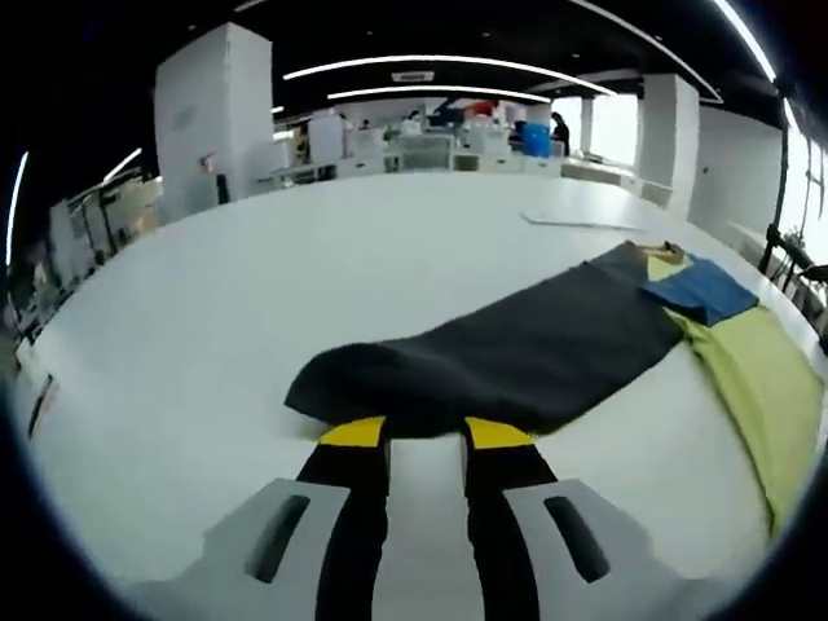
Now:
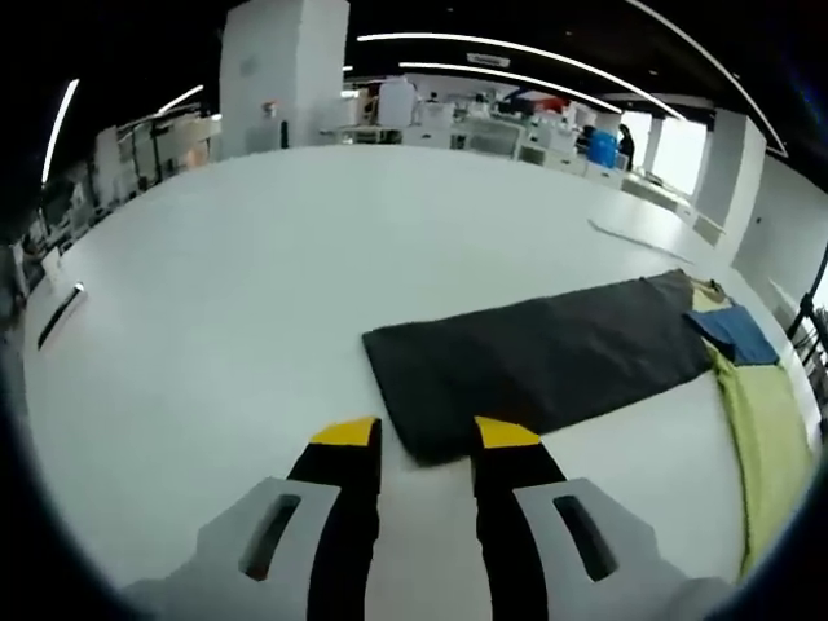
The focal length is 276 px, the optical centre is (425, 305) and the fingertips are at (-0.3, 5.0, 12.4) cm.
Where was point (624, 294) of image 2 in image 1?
[569, 283]
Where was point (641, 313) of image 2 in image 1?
[591, 300]
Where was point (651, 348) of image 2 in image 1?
[609, 338]
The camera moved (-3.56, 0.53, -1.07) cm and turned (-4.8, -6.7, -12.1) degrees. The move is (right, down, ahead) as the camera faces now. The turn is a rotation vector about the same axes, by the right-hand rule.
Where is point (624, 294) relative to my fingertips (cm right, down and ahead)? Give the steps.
Same point in image 1: (569, 283)
Lens distortion: too large to triangulate
Depth ≈ 22.7 cm
Right of the camera ≈ 20.2 cm
Down from the camera ≈ -1.2 cm
Offset = (right, down, depth) − fingertips = (20.2, -1.2, 22.7) − (-0.3, 5.0, 12.4) = (20.5, -6.2, 10.3) cm
Between the fingers? no
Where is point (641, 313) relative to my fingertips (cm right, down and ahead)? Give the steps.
Same point in image 1: (591, 300)
Lens distortion: too large to triangulate
Depth ≈ 20.7 cm
Right of the camera ≈ 20.9 cm
Down from the camera ≈ 0.8 cm
Offset = (right, down, depth) − fingertips = (20.9, 0.8, 20.7) − (-0.3, 5.0, 12.4) = (21.2, -4.2, 8.3) cm
Between the fingers? no
